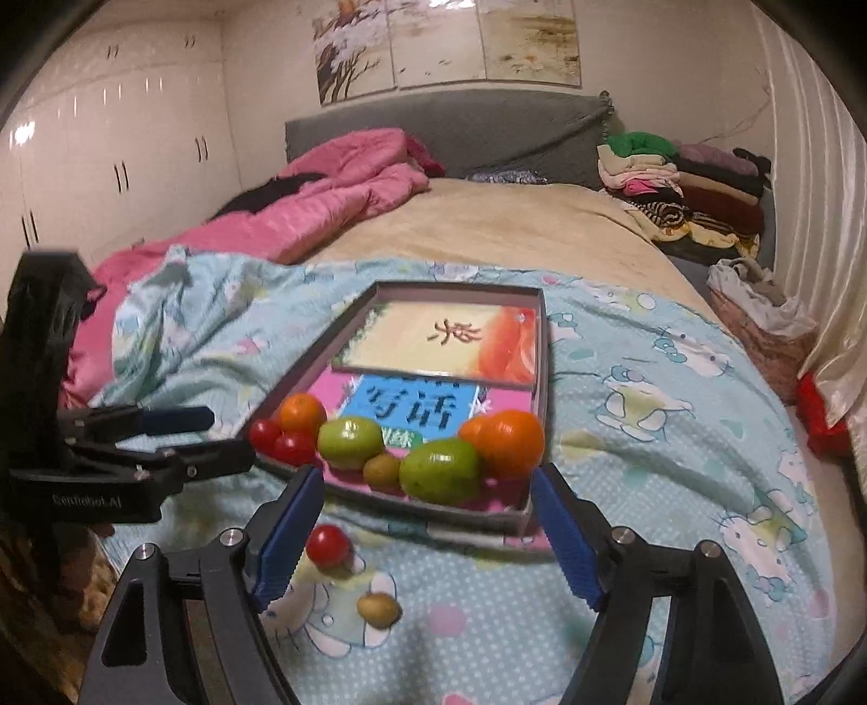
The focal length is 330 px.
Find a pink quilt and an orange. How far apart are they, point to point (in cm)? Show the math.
Pink quilt: pixel (353, 155), depth ≈ 143.7 cm
Orange: pixel (510, 441), depth ≈ 17.4 cm
Offset in the image plane ≈ 130.3 cm
Depth offset = 143.7 − 17.4 = 126.3 cm
Straight-line distance = √(offset in the image plane² + depth offset²) = √(130.3² + 126.3²) = 181.5 cm
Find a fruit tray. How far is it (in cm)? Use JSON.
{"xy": [416, 358], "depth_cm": 32.3}
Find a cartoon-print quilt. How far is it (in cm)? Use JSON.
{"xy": [670, 431], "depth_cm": 21.5}
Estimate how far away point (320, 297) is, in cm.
46.7
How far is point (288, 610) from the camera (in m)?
0.16
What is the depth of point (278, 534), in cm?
7.7
